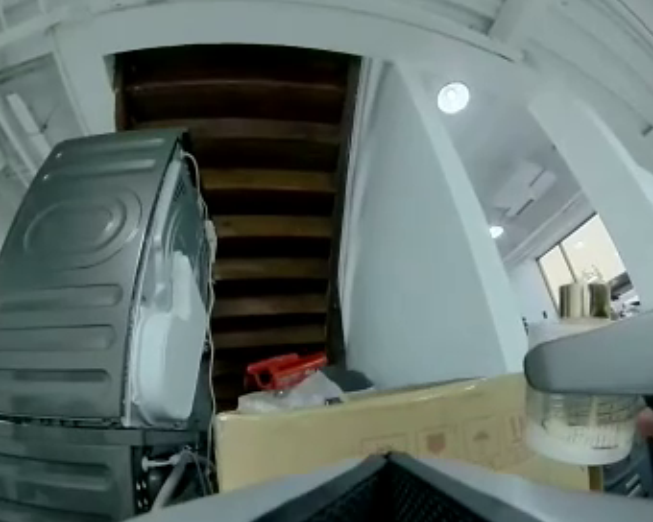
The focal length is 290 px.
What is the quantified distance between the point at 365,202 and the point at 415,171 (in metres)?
0.694

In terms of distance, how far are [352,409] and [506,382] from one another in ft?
0.668

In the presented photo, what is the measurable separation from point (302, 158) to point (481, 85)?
1.068 metres

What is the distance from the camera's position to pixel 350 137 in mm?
1664

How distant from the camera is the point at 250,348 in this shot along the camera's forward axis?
212.7cm

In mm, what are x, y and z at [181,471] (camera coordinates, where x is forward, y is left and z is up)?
(529, 347, -450)

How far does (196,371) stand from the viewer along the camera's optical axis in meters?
0.780

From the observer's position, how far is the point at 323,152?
1666 mm

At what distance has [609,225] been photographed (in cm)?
92.8

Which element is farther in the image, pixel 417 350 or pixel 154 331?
pixel 417 350

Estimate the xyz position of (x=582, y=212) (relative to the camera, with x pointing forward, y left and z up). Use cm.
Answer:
(480.0, -531.7, 129.4)

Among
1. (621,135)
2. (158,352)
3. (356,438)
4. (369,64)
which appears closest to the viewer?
(356,438)

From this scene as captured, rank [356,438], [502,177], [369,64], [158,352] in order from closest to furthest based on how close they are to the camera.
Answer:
1. [356,438]
2. [158,352]
3. [369,64]
4. [502,177]

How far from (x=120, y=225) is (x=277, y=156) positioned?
3.708ft

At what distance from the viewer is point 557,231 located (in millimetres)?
5405

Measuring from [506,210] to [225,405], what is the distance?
6.406 meters

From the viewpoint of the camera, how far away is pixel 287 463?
240mm

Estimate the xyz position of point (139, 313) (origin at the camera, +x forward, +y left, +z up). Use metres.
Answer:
(0.596, 0.414, -0.101)

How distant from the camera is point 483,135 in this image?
14.010 feet

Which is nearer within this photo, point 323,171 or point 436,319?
point 436,319

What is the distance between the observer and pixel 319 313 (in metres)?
2.073

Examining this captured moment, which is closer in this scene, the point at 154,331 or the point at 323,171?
the point at 154,331

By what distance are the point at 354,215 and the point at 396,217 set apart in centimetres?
74.8
